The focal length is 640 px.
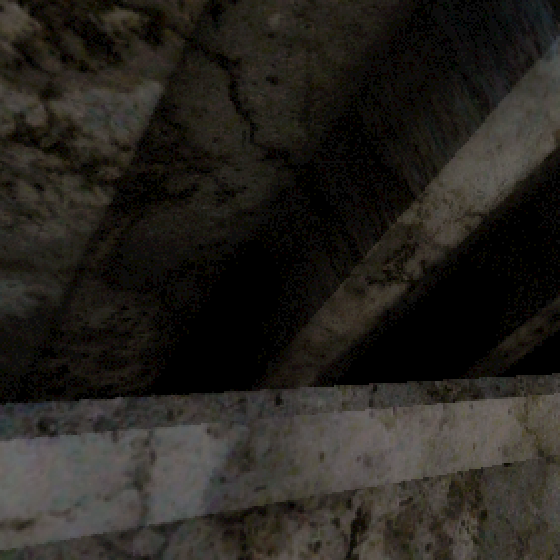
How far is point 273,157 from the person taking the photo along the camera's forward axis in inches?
37.2

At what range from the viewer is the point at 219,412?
29.7 inches

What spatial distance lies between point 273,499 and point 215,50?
0.54 metres

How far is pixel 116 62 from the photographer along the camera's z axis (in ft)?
1.82

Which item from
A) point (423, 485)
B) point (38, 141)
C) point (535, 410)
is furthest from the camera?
point (535, 410)

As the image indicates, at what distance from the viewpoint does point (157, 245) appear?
1.06 meters

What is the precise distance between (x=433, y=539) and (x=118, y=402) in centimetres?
49

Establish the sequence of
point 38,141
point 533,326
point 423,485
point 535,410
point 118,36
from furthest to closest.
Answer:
point 533,326
point 535,410
point 423,485
point 38,141
point 118,36

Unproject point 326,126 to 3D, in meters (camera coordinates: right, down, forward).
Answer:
(0.07, -0.23, 0.91)

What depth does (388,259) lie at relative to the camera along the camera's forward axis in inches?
37.2

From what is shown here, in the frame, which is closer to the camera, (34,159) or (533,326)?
(34,159)

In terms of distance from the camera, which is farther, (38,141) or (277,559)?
(277,559)

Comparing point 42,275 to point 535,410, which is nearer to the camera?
point 42,275

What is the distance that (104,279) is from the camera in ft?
3.64

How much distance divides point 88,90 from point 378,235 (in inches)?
18.0

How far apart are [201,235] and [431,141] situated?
44 centimetres

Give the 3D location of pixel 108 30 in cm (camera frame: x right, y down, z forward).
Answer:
(-14, -21, 53)

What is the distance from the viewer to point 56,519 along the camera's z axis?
69cm

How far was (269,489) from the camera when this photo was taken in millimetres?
803

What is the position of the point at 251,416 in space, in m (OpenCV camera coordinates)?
(-0.03, 0.15, 0.77)

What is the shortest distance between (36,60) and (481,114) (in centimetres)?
48

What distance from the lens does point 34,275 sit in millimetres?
783

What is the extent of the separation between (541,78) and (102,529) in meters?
0.67
